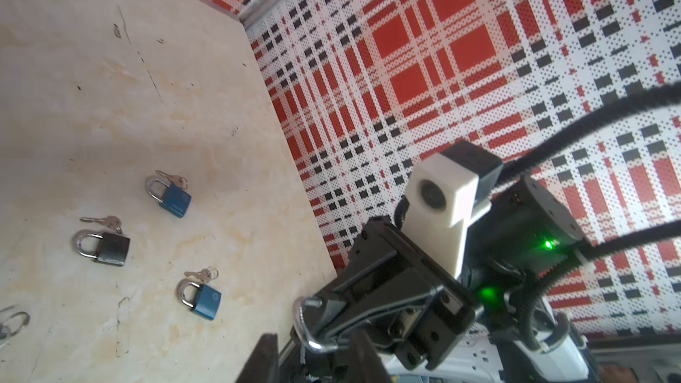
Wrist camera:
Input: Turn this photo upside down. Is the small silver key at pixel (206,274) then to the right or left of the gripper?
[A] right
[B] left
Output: [A]
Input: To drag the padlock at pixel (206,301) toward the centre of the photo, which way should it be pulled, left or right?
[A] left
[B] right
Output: [B]
